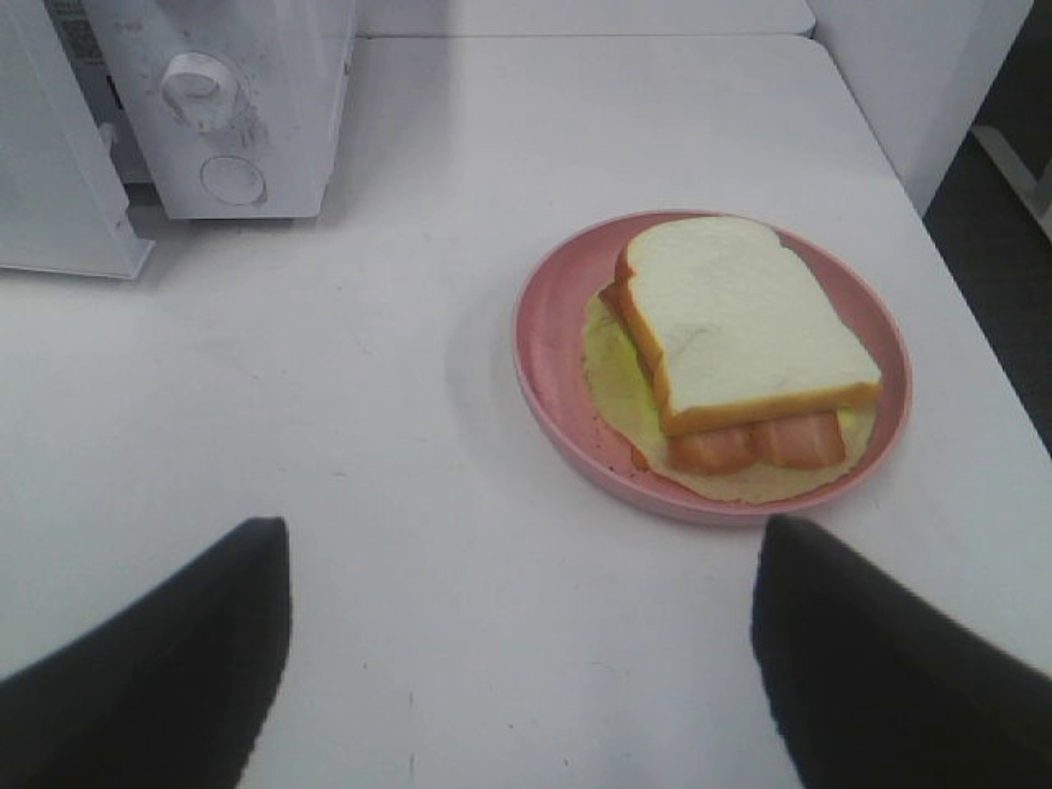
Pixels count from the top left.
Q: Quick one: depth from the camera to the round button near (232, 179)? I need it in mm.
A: Approx. 483 mm.
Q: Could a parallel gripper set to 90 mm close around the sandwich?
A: No.
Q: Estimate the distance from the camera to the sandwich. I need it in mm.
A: Approx. 397 mm.
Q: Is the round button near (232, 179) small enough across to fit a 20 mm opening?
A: No.
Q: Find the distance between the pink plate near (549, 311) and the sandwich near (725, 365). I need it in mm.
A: Approx. 113 mm.
